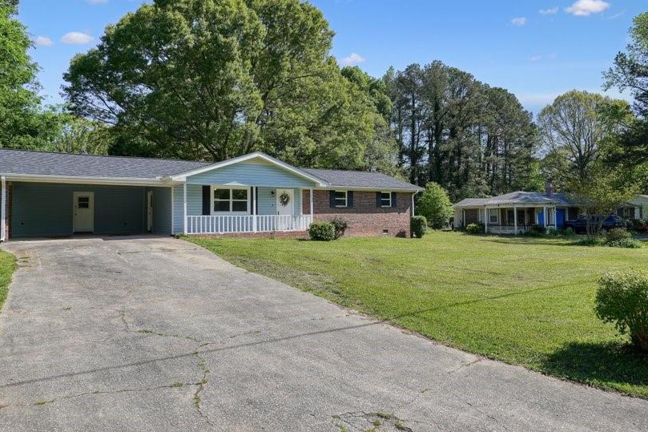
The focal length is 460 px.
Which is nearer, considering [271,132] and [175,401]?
[175,401]

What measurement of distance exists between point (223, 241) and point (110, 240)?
4073 mm

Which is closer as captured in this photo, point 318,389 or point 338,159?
point 318,389

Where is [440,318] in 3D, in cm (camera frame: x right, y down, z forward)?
(189, 165, 747)

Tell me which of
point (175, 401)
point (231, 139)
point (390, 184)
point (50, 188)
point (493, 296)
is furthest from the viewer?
point (231, 139)

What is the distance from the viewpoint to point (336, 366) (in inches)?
212

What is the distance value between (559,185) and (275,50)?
36451 mm

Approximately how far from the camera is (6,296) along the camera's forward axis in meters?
8.51

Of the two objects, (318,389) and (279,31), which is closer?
(318,389)

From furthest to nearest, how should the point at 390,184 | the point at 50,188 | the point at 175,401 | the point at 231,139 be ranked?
the point at 231,139 > the point at 390,184 > the point at 50,188 > the point at 175,401

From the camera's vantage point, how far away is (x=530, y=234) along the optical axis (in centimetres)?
3444

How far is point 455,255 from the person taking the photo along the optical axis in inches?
666

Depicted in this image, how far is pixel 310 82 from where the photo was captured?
110ft

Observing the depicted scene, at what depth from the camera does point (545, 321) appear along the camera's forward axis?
7377mm

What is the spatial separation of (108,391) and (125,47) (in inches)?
1252

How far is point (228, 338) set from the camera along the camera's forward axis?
6.36m

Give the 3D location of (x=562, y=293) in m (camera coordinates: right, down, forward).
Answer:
(5.09, 1.65, 9.75)

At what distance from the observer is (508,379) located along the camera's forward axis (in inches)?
198

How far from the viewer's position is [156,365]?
17.2 ft

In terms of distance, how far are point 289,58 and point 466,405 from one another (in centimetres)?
3147

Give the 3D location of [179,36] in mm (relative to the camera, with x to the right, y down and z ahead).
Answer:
(-9153, -11427, 28874)

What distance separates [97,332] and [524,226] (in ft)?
122

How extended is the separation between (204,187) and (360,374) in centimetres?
1668
